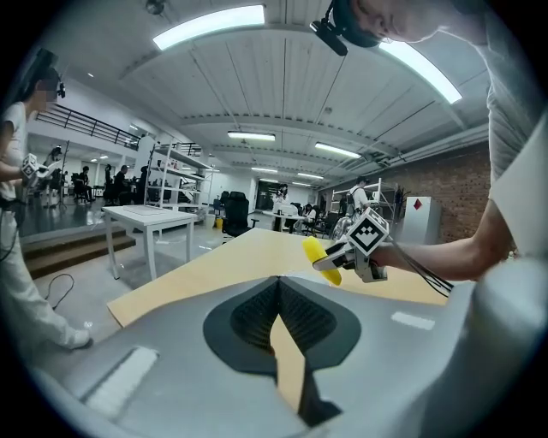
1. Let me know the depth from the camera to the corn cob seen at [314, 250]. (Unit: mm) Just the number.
327
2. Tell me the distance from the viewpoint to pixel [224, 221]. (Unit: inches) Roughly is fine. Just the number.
80
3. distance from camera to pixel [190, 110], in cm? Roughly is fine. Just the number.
211
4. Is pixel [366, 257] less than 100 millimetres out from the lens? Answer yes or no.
No
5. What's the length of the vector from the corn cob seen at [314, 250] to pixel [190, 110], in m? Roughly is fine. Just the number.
3.67
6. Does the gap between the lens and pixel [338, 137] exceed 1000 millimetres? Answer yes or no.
Yes
